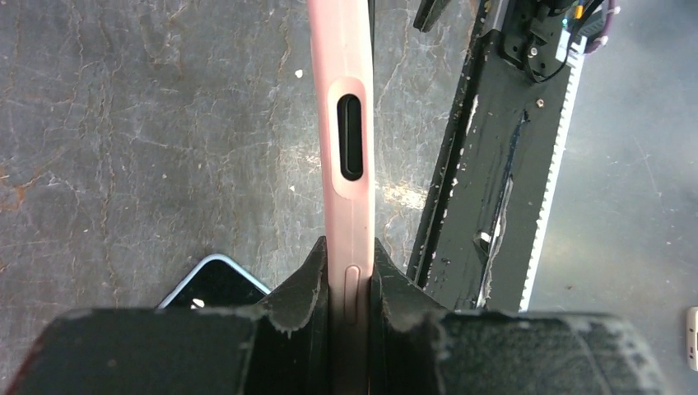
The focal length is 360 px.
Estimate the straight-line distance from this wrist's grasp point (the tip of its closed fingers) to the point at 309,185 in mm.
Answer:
161

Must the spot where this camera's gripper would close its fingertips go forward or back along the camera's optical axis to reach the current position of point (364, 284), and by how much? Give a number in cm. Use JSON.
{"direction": "back", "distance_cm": 5.8}

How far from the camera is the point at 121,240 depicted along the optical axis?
0.835ft

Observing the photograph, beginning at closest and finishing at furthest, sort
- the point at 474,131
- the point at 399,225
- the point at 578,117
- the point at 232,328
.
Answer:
1. the point at 232,328
2. the point at 399,225
3. the point at 474,131
4. the point at 578,117

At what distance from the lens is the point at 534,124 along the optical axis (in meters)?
0.39

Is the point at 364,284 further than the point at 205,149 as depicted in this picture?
No

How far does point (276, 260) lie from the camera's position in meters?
0.29

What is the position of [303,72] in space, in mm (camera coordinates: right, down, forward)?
(-44, -109, 305)

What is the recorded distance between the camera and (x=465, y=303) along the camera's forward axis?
34.8 cm

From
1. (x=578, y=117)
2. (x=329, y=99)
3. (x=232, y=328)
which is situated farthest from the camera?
(x=578, y=117)

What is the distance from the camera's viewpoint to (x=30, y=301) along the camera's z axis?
0.772 feet

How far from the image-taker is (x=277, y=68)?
0.976 ft

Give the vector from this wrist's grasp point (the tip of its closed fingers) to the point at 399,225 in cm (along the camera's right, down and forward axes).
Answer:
(4.3, 0.6, 18.2)

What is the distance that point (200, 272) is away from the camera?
0.26 meters

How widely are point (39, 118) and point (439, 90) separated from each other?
1.062 feet

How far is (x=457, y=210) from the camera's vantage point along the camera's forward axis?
35.1cm

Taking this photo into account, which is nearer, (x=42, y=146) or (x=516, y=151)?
(x=42, y=146)

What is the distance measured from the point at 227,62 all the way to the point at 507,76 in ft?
0.93

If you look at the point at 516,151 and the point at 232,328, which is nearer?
the point at 232,328

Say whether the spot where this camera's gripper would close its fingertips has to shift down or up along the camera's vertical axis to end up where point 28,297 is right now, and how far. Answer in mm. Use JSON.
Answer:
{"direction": "down", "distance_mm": 48}

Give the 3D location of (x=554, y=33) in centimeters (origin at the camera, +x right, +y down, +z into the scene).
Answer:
(22.2, -18.4, 39.2)

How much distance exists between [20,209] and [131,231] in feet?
0.22

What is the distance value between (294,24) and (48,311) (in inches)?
11.12

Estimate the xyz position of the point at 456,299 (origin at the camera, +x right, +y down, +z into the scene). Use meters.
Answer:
(0.099, 0.098, 0.345)

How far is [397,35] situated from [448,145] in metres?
0.12

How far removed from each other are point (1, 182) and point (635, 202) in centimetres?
61.7

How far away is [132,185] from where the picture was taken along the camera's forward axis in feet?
0.85
